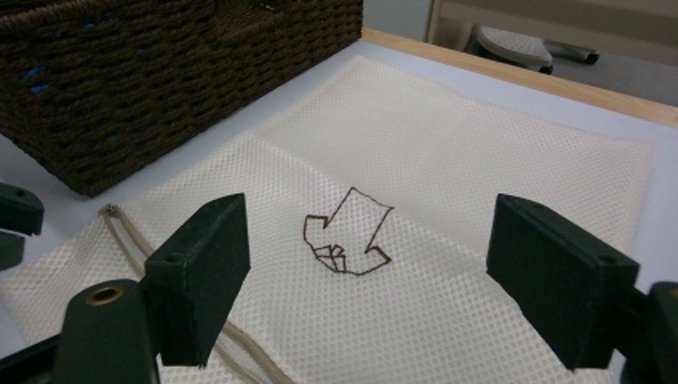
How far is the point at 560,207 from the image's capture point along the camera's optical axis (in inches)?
9.55

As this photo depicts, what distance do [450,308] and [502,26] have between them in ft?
4.523

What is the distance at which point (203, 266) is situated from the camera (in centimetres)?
7.1

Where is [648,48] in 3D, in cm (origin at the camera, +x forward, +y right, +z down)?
(106.7, 95.6, -44.1)

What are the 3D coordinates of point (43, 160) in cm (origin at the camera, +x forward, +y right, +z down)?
(25.6, -21.9, -2.3)

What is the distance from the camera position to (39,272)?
0.674 ft

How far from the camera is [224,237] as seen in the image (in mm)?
82

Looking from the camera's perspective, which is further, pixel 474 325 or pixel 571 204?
pixel 571 204

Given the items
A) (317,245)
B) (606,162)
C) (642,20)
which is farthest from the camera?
(642,20)

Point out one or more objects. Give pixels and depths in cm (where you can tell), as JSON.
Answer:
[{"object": "arrow drawing", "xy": [347, 236], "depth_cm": 22.4}, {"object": "mesh bag", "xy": [480, 151]}, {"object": "woven basket", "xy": [160, 72], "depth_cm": 25.7}]

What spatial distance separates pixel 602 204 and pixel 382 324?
183 millimetres

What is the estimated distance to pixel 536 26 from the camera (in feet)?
3.961

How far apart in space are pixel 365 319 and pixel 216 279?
12.6cm

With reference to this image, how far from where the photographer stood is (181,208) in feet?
0.796

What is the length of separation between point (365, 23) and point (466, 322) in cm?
158.7

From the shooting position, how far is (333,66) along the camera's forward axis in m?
0.404

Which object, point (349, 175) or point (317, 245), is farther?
point (349, 175)

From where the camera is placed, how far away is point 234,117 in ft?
1.081
